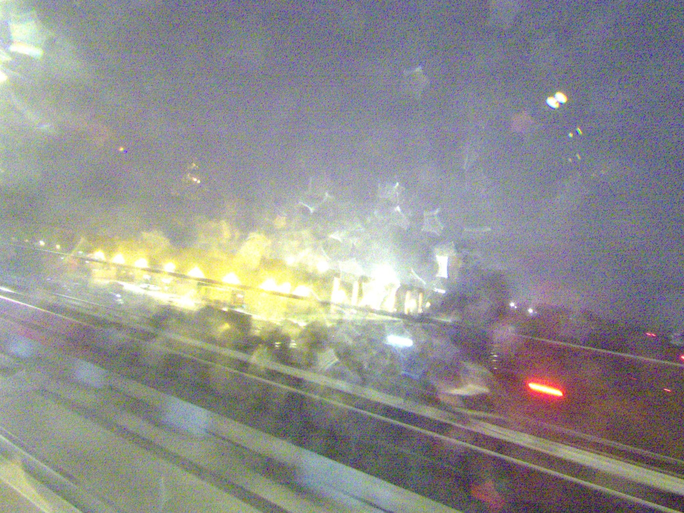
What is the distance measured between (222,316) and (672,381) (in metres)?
5.70

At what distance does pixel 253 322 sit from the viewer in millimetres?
6378

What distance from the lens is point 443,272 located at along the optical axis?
3919 mm

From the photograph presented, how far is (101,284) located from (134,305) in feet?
3.55

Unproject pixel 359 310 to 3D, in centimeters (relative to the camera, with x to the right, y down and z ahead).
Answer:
(23, 70, 560)

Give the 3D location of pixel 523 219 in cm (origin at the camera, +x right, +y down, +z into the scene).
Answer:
(156, -30, 370)

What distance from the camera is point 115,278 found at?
7.97m

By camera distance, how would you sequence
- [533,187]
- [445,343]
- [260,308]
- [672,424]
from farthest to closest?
1. [672,424]
2. [260,308]
3. [445,343]
4. [533,187]

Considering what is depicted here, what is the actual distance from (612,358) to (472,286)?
177 cm

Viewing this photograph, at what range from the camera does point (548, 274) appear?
11.8ft

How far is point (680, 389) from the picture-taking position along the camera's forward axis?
3920mm

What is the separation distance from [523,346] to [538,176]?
1381mm

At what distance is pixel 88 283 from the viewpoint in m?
8.32

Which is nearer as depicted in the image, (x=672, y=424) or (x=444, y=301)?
(x=444, y=301)

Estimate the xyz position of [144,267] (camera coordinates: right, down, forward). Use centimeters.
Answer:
(-361, 20, 759)

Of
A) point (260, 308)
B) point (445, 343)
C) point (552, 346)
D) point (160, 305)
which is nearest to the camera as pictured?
point (445, 343)

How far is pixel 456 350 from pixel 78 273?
26.1ft

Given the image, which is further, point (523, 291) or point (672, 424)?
point (672, 424)

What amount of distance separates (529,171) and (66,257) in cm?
894

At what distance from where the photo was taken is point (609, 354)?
4239 millimetres

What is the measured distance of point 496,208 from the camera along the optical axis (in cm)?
374

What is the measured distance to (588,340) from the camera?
429 centimetres
